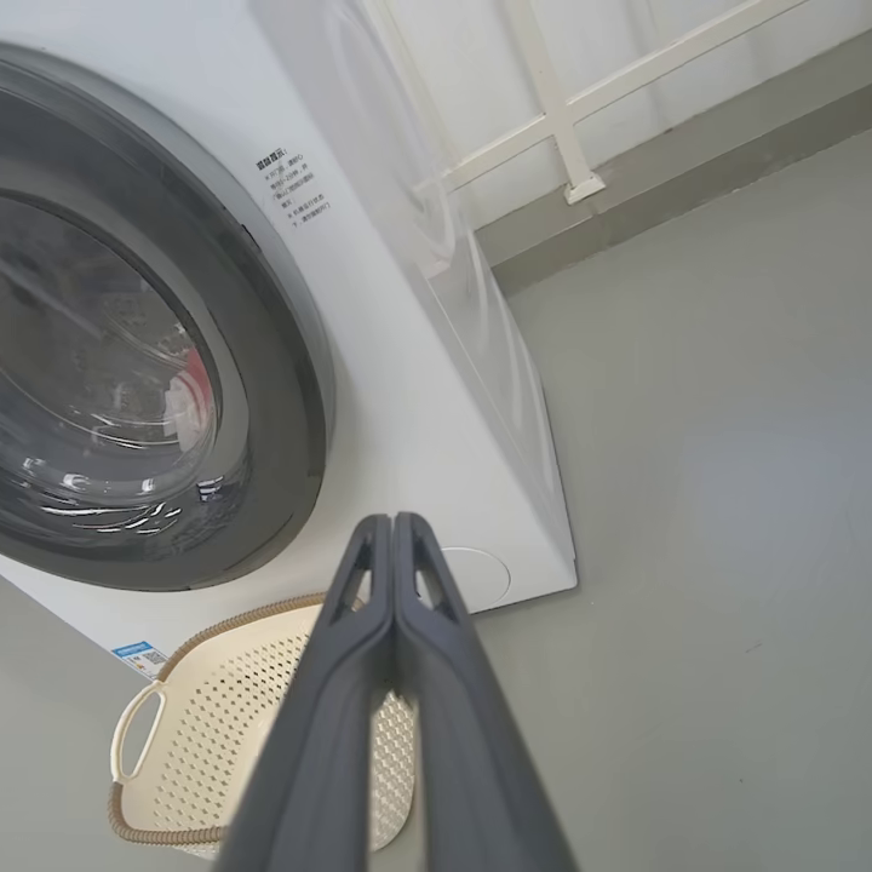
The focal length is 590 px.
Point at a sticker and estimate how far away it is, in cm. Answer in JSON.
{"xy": [285, 167], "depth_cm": 35.3}
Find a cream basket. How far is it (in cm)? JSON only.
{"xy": [221, 686], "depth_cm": 66.1}
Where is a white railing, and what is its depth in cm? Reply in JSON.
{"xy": [564, 110], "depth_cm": 96.7}
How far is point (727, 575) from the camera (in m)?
0.505
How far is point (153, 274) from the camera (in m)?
0.374
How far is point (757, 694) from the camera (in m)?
0.424
